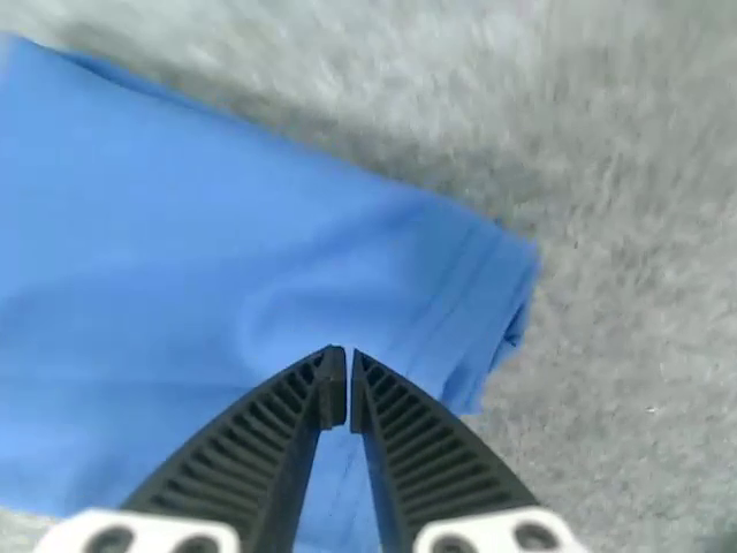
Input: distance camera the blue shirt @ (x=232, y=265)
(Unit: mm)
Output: 162 millimeters
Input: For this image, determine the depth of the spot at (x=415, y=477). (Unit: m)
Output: 0.089 meters
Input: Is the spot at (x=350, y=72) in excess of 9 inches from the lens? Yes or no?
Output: No
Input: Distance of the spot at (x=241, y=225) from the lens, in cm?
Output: 16.3 centimeters
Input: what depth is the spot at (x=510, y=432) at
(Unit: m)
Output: 0.203 meters
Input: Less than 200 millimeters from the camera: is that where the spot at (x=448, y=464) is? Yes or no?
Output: Yes
